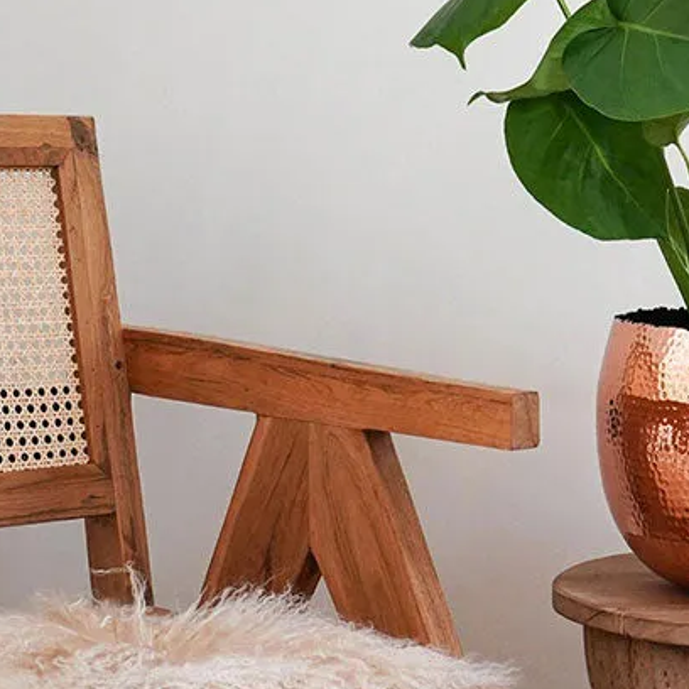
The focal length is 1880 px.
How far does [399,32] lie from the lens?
1981mm

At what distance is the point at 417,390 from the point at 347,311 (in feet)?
1.93

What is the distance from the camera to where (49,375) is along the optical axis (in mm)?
1710

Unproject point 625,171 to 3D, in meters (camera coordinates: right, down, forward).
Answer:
(0.22, -0.14, 1.48)

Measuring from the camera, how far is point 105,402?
1718 mm

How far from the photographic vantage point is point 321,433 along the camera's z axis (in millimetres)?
1534

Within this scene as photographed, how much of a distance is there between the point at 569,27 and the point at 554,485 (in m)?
0.70

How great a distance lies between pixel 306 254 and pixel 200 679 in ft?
2.62

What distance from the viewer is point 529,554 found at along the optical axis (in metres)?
2.00

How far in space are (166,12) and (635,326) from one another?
0.73 m

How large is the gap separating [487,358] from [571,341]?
92 millimetres

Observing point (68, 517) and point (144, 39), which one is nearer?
point (68, 517)

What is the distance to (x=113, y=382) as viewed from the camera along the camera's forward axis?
5.65 feet

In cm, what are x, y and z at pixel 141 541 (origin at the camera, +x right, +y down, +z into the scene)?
(-18, 17, 171)

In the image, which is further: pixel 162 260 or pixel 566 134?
pixel 162 260

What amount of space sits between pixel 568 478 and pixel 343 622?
0.55m

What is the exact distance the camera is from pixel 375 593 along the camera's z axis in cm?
150

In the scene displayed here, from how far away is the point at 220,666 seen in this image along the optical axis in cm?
131

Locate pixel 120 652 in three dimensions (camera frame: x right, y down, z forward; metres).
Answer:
(-0.16, 0.22, 1.36)

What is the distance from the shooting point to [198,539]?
2.05 metres
